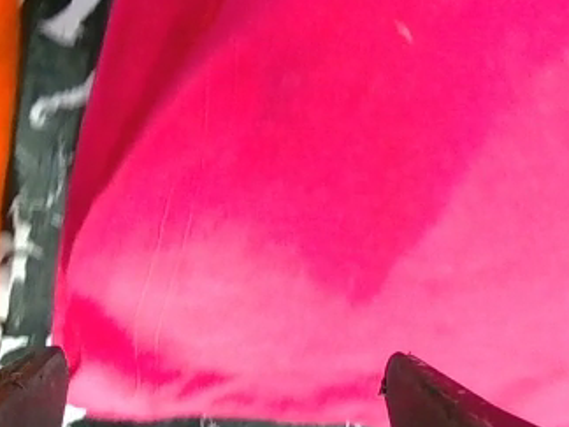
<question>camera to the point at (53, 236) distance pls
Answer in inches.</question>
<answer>Roughly 5.6 in.</answer>
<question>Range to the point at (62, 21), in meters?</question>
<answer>Roughly 0.109 m.</answer>
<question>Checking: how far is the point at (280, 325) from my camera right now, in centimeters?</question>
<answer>Roughly 17.0 cm.</answer>
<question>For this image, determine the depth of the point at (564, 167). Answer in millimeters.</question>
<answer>Roughly 142 mm.</answer>
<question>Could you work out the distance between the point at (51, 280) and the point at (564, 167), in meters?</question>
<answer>Roughly 0.112 m.</answer>
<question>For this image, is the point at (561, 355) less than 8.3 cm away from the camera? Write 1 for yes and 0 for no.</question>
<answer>0</answer>
